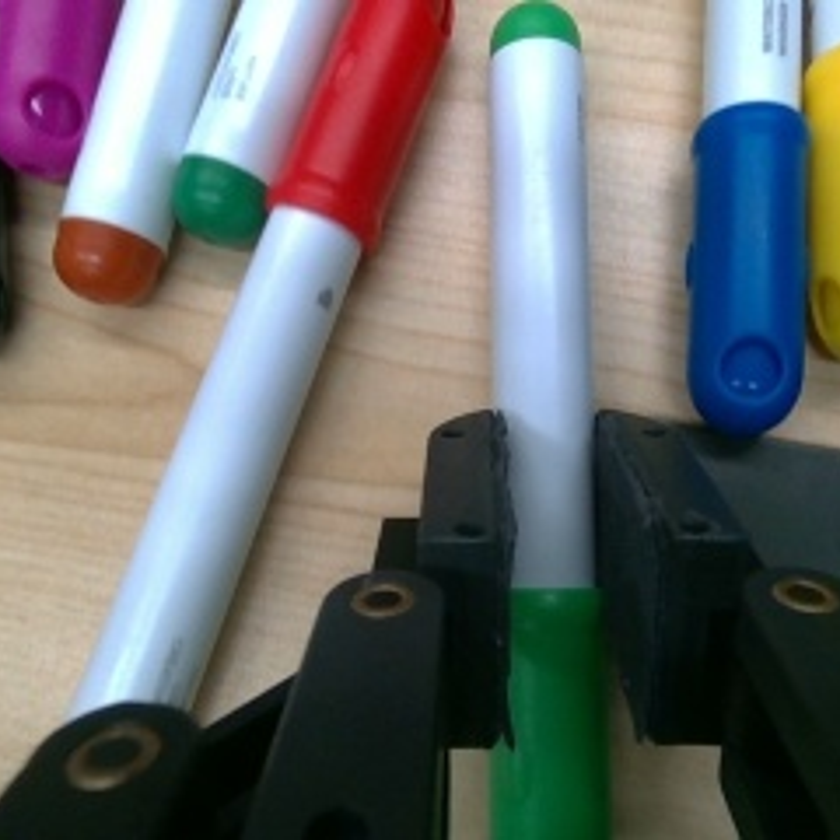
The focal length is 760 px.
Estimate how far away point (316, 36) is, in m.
0.112
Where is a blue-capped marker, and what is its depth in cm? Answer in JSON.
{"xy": [747, 250], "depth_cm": 10.6}
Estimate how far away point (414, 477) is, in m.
0.118
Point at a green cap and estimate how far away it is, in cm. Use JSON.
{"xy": [218, 190], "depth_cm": 10.8}
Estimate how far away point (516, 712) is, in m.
0.086
